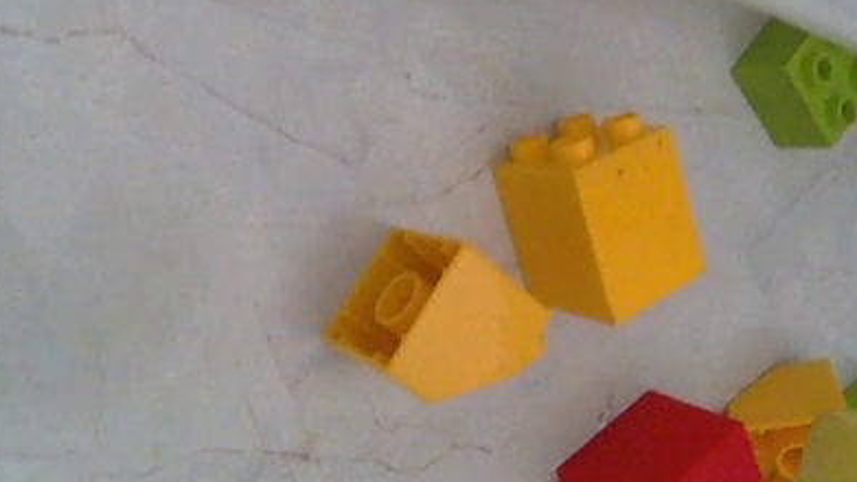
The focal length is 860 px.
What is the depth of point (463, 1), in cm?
21.4
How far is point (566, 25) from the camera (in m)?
0.23
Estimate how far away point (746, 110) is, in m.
0.26
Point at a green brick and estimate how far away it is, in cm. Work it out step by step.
Pixel: (807, 88)
Edges: (745, 52), (854, 122)
Size in pixels = √((854 - 745)² + (122 - 52)²) = 130 px
Actual size ≈ 3.7 cm
Distance = focal length × actual size / size in pixels = 860 × 3.7 / 130 = 24.5 cm
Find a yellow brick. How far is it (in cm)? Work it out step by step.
Pixel: (595, 196)
Edges: (573, 117), (629, 319)
Size in pixels = √((629 - 573)² + (319 - 117)²) = 210 px
Actual size ≈ 5.1 cm
Distance = focal length × actual size / size in pixels = 860 × 5.1 / 210 = 20.9 cm
